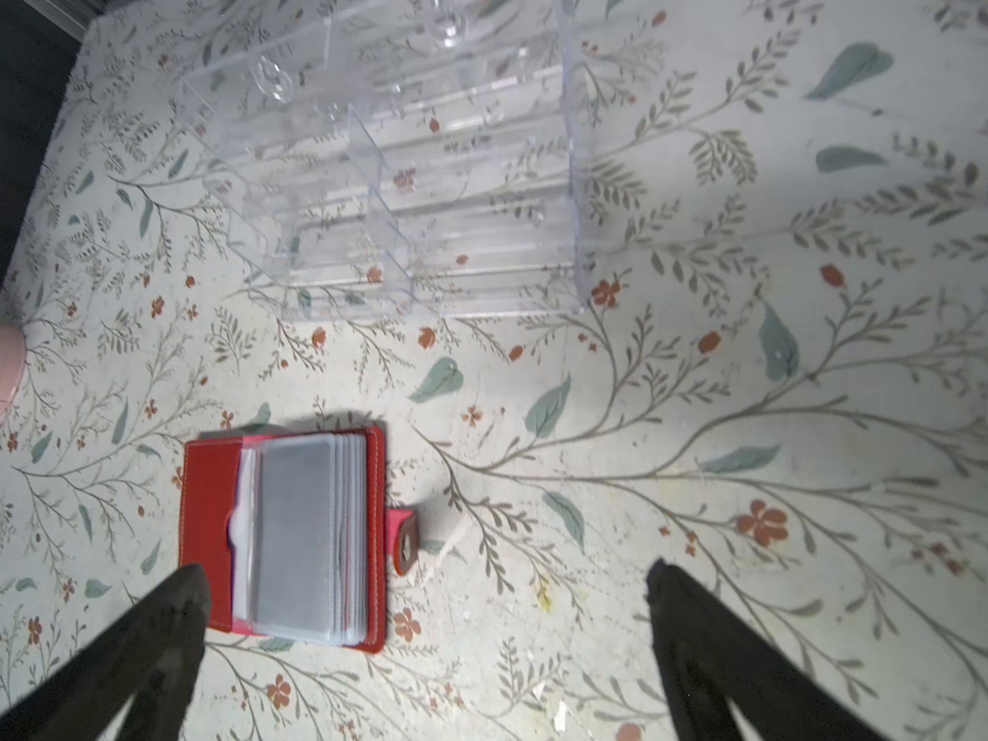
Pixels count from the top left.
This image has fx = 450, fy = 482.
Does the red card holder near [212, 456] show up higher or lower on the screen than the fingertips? higher
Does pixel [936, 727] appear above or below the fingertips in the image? below
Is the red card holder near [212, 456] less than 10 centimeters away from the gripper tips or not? no
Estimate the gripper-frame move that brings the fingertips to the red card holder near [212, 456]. 14.9 centimeters to the left, then 10.9 centimeters down, then 16.8 centimeters forward
